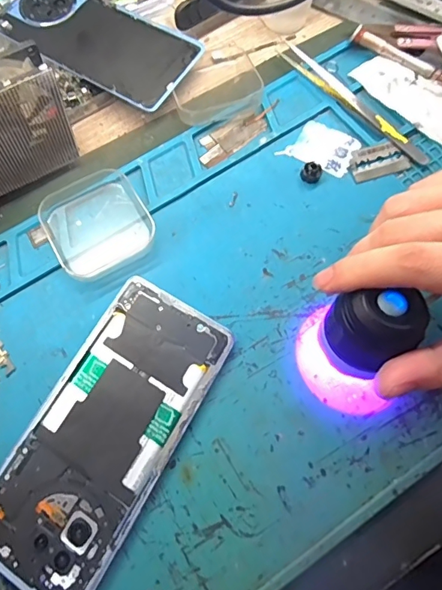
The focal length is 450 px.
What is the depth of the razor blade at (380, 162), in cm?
30.3
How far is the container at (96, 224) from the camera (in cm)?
28.9
